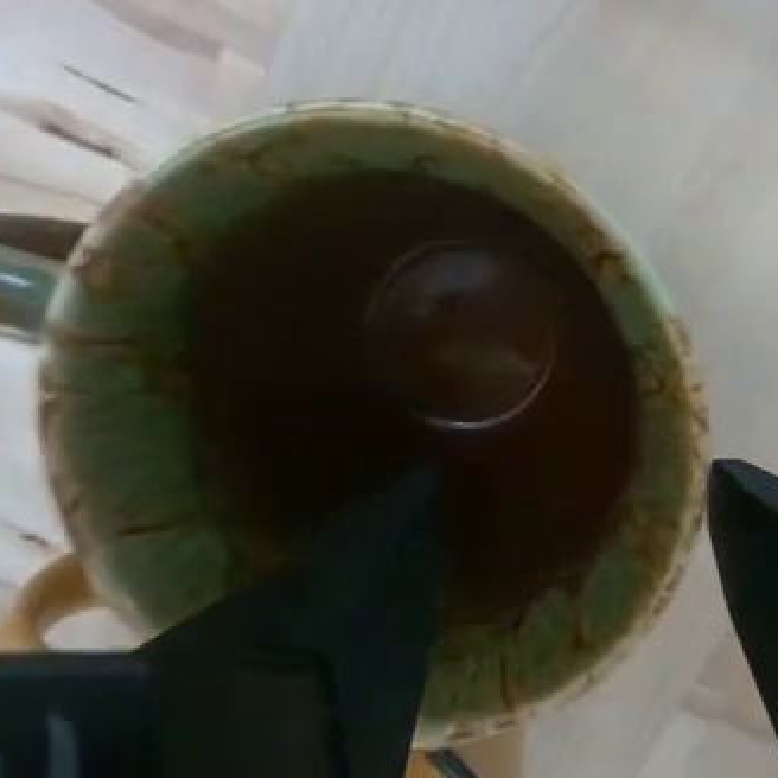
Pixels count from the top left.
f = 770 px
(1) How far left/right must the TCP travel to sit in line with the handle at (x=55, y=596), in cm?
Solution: 12.2 cm to the left.
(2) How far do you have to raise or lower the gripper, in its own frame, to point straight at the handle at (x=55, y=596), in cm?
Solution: 6.8 cm down.
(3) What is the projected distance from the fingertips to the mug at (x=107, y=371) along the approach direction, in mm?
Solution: 15 mm.
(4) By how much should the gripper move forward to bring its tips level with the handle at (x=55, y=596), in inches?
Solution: 2.4 in.
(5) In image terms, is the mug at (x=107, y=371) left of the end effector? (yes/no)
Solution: Yes.
